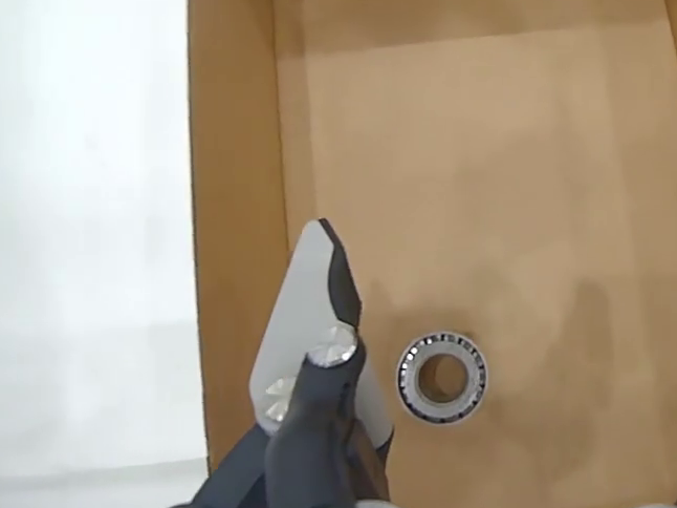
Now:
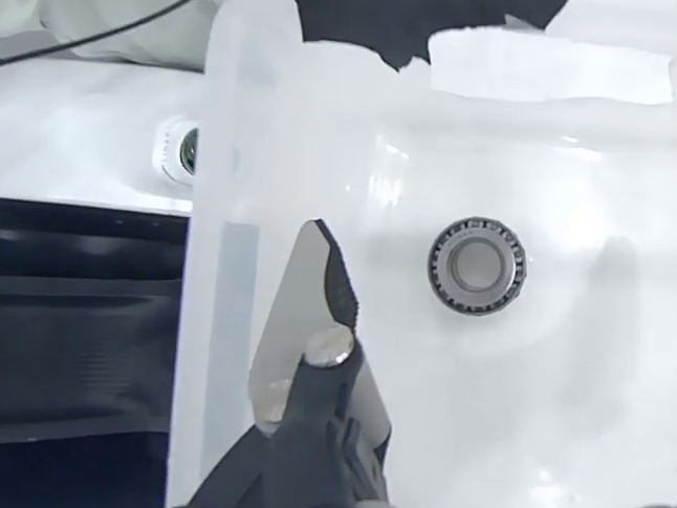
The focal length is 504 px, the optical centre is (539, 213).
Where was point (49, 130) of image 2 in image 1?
out of view
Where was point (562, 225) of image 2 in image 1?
out of view
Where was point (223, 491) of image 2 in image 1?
on the gripper
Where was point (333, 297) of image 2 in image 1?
on the gripper
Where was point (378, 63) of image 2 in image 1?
out of view
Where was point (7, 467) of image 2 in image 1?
out of view
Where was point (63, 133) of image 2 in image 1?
out of view
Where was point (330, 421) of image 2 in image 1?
on the gripper
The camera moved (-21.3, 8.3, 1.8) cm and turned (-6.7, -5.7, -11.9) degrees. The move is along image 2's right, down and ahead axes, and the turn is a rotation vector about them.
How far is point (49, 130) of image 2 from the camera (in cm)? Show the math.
Match in image 1: out of view, so can't triangulate
Estimated depth ≈ 43.1 cm
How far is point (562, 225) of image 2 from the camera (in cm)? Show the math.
Match in image 1: out of view, so can't triangulate
Estimated depth ≈ 21.0 cm
